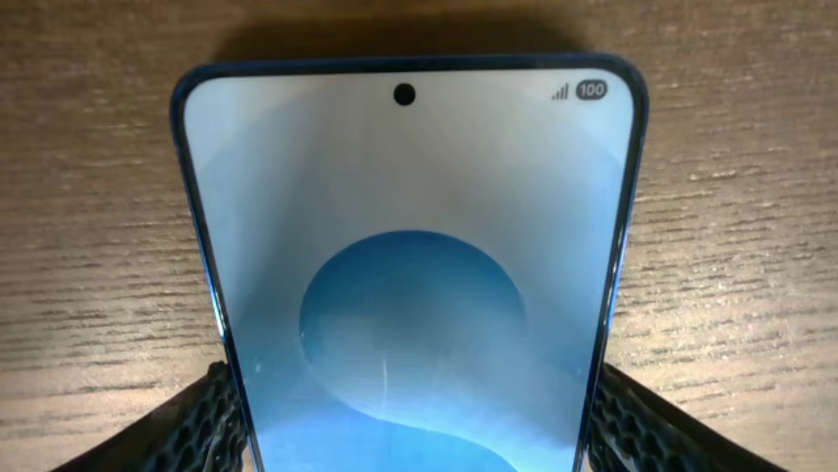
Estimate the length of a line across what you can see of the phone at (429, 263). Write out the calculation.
Real span ≈ 7.4 cm
Endpoints: (204, 263), (619, 263)
Apparent span = 619 - 204 = 415 px
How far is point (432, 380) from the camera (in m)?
0.09
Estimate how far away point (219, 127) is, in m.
0.07
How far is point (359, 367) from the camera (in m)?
0.08
